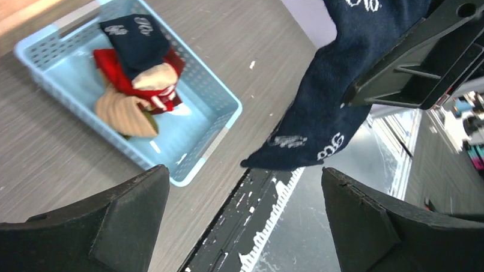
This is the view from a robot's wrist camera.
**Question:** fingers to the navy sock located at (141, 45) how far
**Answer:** 357 mm

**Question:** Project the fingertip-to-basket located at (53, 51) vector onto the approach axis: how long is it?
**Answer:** 265 mm

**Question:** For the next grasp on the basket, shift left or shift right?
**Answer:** left

